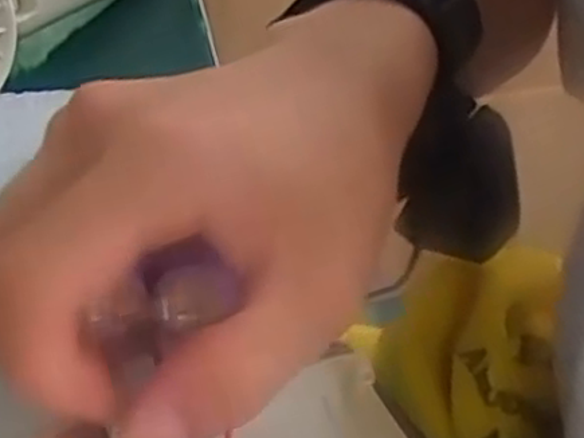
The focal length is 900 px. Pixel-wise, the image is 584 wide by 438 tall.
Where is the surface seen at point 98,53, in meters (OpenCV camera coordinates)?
(-0.081, -0.069, 0.367)

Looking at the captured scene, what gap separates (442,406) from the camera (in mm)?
337

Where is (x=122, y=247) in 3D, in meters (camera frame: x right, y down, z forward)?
(-0.032, 0.005, 0.166)

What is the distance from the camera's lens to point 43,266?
0.531 feet

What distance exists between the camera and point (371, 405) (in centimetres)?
23.2

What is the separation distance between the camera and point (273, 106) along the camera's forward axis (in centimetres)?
20.1

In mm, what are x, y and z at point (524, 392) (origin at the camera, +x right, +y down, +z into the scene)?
(84, 65, 357)

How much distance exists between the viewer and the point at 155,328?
0.615 feet

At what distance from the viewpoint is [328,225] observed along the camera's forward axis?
194 millimetres

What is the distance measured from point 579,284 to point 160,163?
7.54 inches

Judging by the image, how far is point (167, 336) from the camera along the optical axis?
0.617ft

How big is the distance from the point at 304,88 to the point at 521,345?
200 millimetres

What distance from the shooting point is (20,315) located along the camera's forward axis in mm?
163

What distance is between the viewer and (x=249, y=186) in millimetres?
181
